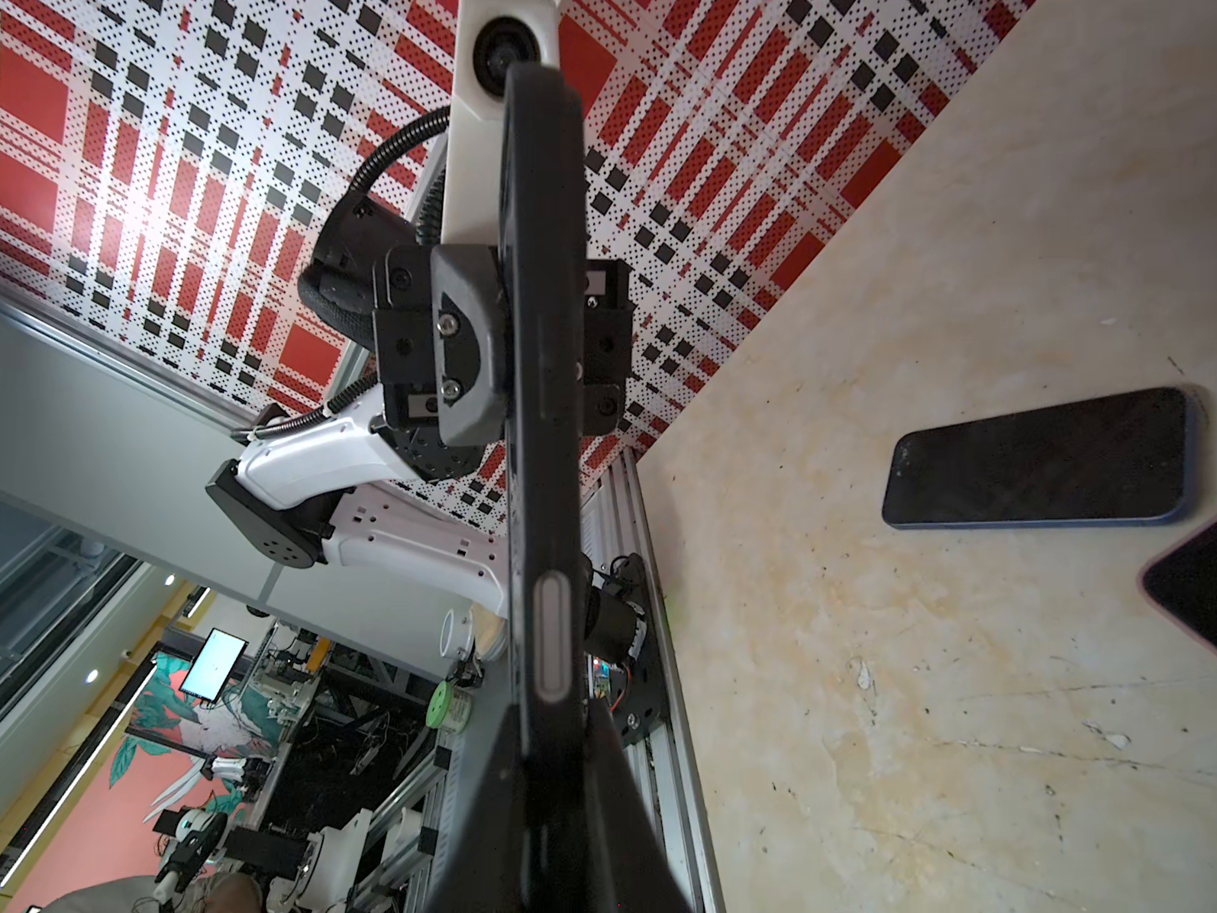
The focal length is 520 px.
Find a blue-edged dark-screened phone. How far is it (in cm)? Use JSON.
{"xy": [1092, 462], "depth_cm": 27.5}
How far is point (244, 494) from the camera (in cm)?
43.8
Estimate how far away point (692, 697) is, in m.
0.45
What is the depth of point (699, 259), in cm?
66.8
